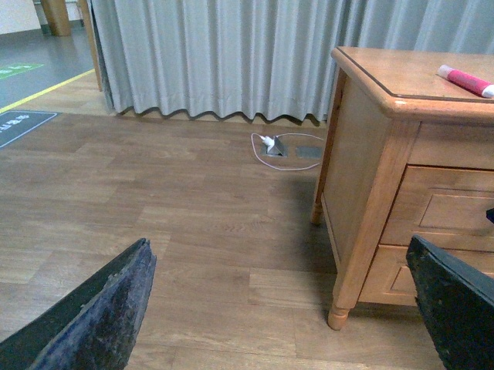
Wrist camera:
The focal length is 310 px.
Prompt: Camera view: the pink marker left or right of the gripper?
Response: Right.

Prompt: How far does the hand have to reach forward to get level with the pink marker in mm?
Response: 324mm.

